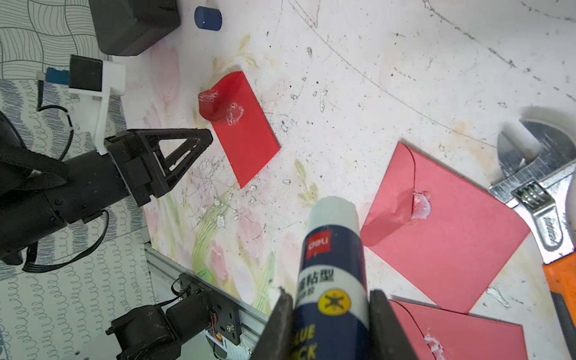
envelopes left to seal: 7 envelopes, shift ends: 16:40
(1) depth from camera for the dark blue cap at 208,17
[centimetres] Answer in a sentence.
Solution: Looking through the camera, the dark blue cap at 208,17 is about 35.6 cm away.
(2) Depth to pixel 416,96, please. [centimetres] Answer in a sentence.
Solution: Seen from the camera, pixel 416,96 lies at a depth of 21.3 cm.
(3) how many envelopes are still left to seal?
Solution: there are 7 envelopes left to seal.
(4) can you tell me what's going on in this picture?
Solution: a gripper holds a glue stick over a worn table with red envelopes, a wrench and a small blue cap on it, while a black robot arm reaches in from the left.
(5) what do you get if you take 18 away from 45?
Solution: it's 27
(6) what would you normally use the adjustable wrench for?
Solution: tightening or loosening nuts and bolts
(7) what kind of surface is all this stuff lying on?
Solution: it's a worn, whitish tabletop with a faded floral pattern and some cracks.
